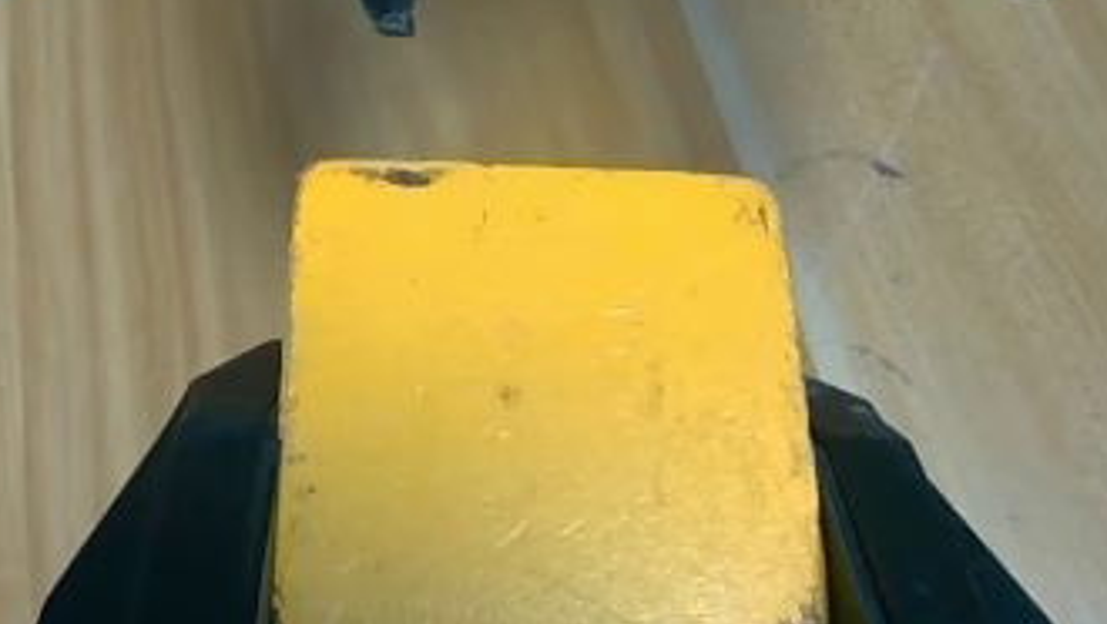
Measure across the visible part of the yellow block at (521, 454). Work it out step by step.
Physical size: about 3.7 cm
Edge pixels: (283, 454), (810, 454)
Size in pixels = 810 - 283 = 527 px
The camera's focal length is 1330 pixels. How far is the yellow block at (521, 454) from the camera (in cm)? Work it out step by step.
Distance from the camera = focal length * physical size / size in pixels = 1330 * 3.7 / 527 = 9.3 cm
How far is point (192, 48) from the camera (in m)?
0.269
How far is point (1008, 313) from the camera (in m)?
0.223
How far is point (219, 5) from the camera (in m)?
0.275
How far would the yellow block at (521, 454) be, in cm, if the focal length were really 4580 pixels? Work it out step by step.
Distance from the camera = focal length * physical size / size in pixels = 4580 * 3.7 / 527 = 32.2 cm
